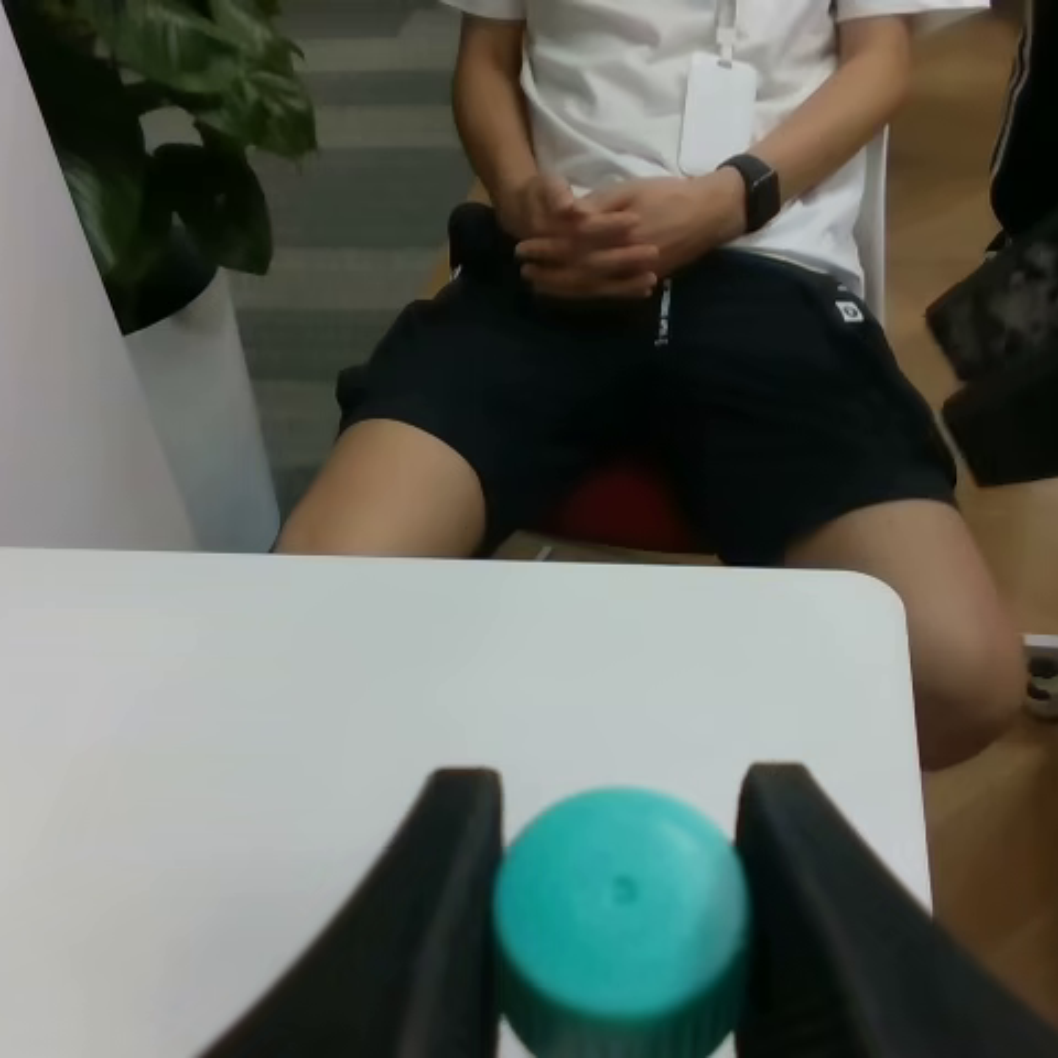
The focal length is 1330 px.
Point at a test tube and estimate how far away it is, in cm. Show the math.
Pixel: (618, 918)
Endpoints: (494, 922), (748, 922)
Span in pixels = 748 - 494 = 254 px
Actual span ≈ 2.0 cm
Depth = focal length × actual span / span in pixels = 1330 × 2.0 / 254 = 10.5 cm
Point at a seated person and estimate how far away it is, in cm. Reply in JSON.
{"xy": [662, 331], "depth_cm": 109.4}
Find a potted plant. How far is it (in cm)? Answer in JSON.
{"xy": [157, 155], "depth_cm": 144.5}
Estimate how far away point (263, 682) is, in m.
0.60
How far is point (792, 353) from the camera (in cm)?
104.4
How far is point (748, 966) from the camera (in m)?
0.11
